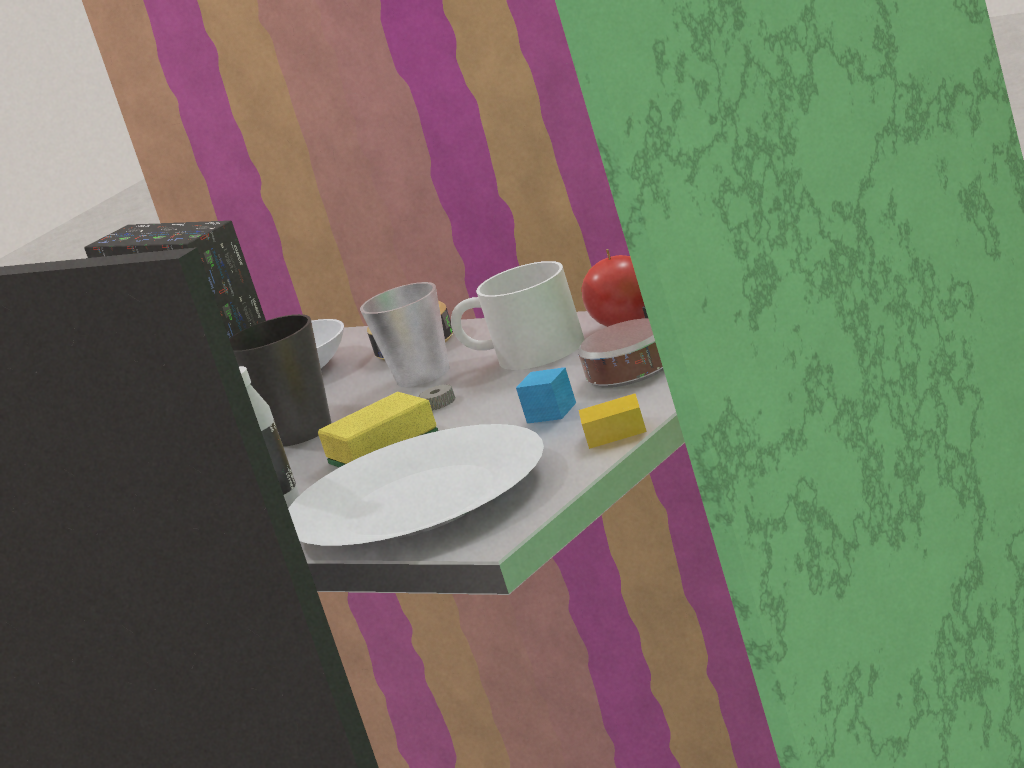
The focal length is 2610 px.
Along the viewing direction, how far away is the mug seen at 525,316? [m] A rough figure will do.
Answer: Around 2.5 m
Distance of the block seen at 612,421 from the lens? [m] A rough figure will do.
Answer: Around 2.2 m
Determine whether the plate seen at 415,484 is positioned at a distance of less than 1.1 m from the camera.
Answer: No
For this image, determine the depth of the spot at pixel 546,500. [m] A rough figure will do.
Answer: Around 2.2 m
